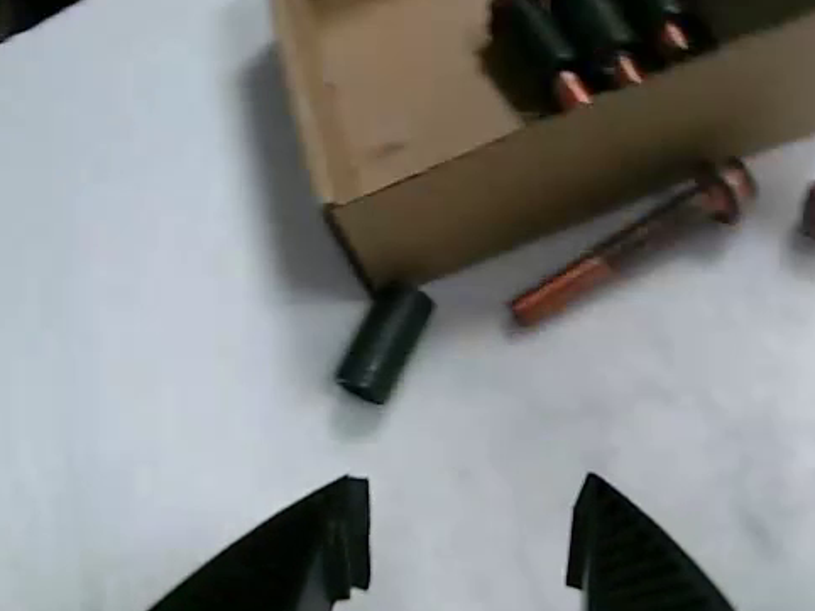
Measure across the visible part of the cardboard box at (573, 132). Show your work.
True span ≈ 14.8 cm
Edges: (301, 132), (810, 132)
Span in pixels = 810 - 301 = 509 px
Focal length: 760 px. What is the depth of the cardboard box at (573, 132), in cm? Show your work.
Depth = focal length × true span / span in pixels = 760 × 14.8 / 509 = 22.1 cm
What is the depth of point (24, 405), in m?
0.271
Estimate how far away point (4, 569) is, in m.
0.246
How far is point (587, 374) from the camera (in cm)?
21.8
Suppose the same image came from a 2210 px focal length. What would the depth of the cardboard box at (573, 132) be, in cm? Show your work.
Depth = focal length × true span / span in pixels = 2210 × 14.8 / 509 = 64.3 cm
